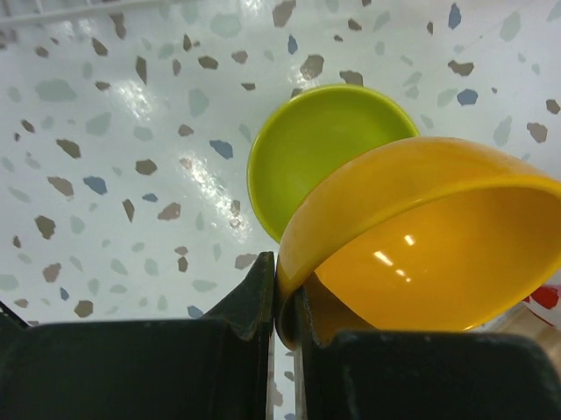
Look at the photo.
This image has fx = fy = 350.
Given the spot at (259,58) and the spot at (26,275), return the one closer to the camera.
spot at (259,58)
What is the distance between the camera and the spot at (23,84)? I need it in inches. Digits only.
9.5
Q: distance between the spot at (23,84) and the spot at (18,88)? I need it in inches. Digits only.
0.2
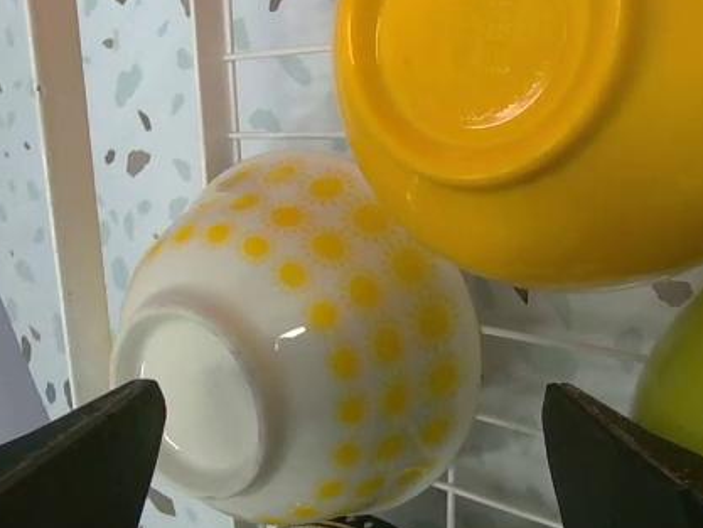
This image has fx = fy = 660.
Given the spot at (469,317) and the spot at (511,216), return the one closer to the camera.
spot at (511,216)
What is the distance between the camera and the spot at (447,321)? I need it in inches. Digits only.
6.9
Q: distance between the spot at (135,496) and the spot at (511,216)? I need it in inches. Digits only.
3.6
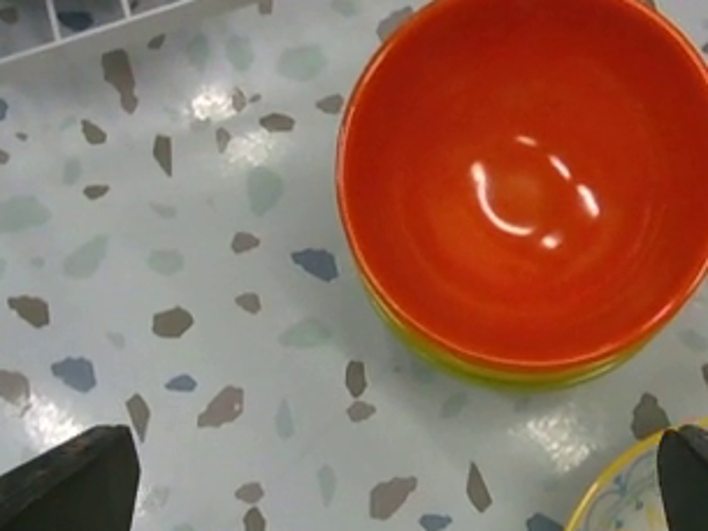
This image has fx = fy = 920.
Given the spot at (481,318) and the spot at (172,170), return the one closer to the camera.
spot at (481,318)
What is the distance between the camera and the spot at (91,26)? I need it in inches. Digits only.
15.5
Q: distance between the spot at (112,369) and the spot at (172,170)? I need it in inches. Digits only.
3.3
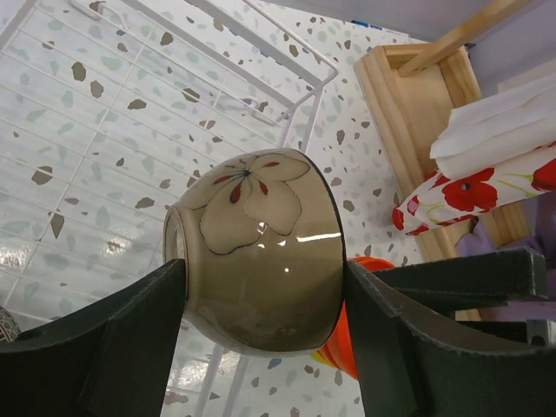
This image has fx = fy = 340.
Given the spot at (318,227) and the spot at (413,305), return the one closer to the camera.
spot at (413,305)
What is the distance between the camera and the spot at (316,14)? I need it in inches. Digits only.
20.3
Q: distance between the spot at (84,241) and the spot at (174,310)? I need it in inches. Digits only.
9.5
